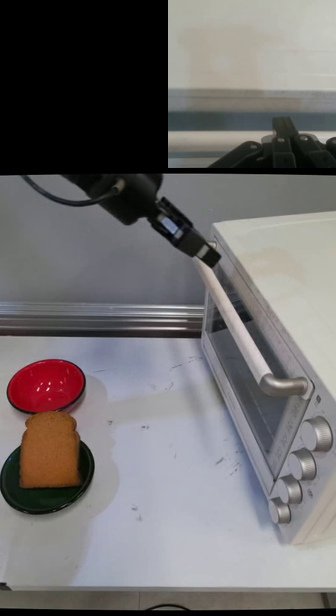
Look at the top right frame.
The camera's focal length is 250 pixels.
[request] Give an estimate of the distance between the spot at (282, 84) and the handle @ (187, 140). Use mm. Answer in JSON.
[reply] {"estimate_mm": 116}
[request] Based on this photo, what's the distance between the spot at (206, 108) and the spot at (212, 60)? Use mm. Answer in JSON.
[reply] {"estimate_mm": 56}
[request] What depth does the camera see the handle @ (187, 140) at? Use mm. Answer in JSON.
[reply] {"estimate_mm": 247}
